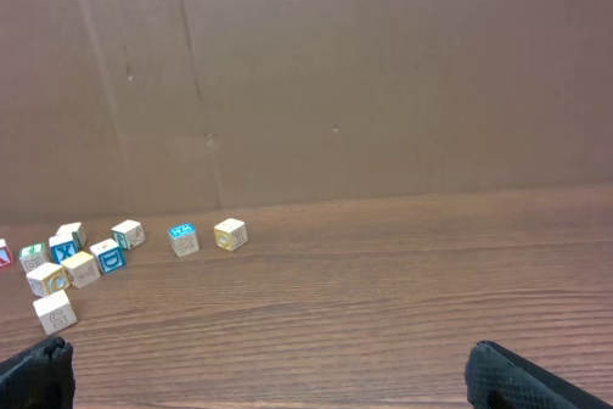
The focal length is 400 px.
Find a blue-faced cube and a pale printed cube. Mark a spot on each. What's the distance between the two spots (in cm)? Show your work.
Blue-faced cube: pixel (107, 252), depth ~ 49.6 cm
Pale printed cube: pixel (80, 265), depth ~ 47.3 cm
Gap in the image plane ~ 2.7 cm
Depth gap = 49.6 - 47.3 = 2.3 cm
Distance = sqrt(gap in the image plane**2 + depth gap**2) = sqrt(2.7**2 + 2.3**2) = 3.5 cm
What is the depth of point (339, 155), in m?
0.594
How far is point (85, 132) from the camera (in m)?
0.624
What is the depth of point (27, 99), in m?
0.611
